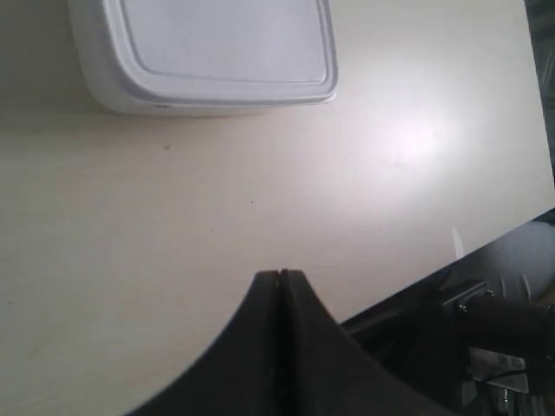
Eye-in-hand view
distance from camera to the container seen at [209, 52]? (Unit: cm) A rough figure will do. ~27 cm
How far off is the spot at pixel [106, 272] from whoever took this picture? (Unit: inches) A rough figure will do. ~11 in
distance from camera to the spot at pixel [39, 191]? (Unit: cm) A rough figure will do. ~25 cm
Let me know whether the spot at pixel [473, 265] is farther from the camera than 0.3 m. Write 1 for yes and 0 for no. 1
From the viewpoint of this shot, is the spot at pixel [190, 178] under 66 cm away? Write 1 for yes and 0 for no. 1
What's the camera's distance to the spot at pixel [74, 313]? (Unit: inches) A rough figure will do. ~10 in
